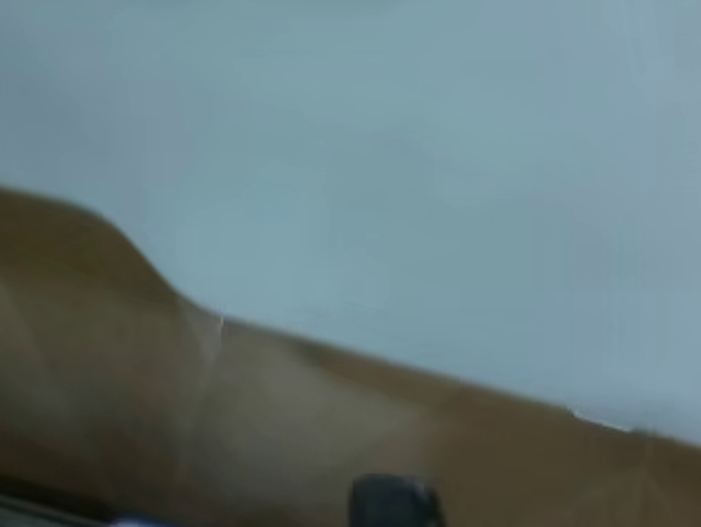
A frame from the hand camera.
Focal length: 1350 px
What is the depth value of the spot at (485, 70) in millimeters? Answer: 456
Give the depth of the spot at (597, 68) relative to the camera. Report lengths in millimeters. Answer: 455
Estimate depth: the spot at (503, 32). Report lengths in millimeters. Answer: 457
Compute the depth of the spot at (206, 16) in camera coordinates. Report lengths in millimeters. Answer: 459
